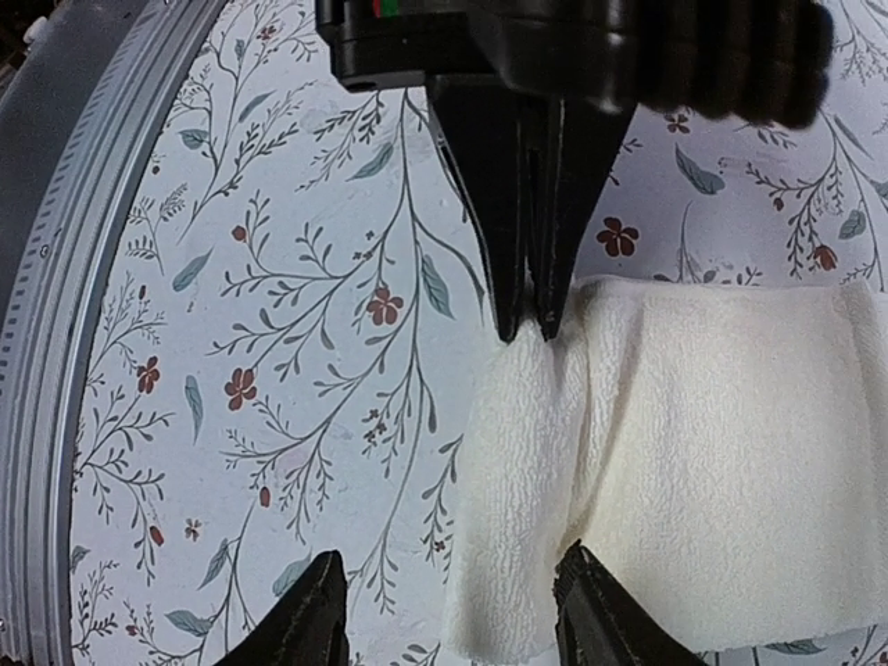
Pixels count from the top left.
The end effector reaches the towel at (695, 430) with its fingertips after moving 2.9 inches to the right, 0.3 inches up and 1.5 inches forward.
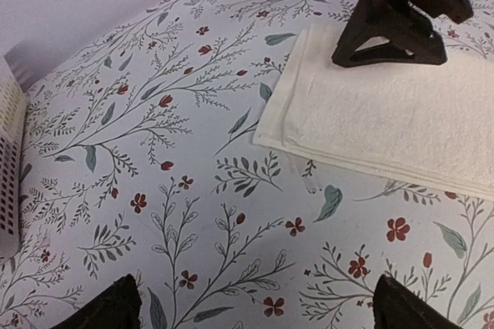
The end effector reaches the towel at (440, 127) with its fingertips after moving 5.5 inches to the right, 0.9 inches up and 4.5 inches forward.
